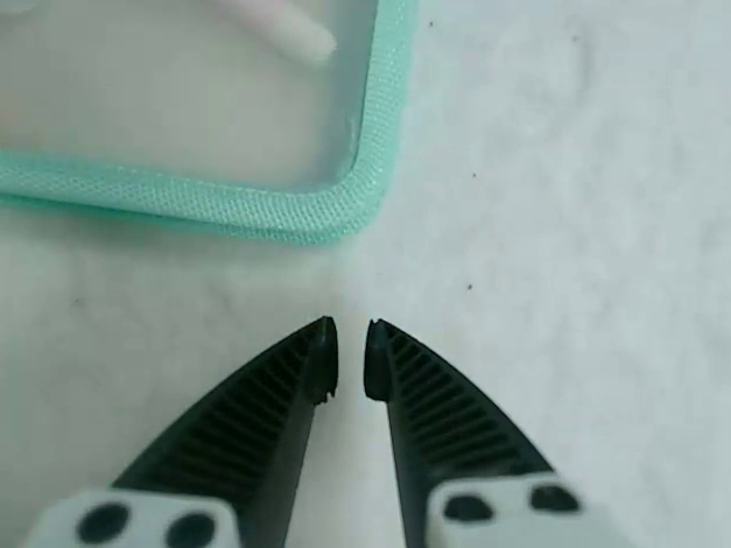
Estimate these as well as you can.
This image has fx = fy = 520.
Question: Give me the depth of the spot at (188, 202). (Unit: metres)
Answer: 0.154

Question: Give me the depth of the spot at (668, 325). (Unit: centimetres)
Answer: 17.6

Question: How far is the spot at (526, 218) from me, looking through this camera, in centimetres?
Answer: 17.8

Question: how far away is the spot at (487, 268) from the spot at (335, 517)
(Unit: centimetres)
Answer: 9.2

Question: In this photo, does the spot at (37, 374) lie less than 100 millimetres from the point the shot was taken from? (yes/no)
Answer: No

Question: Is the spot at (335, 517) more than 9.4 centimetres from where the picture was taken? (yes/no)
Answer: Yes

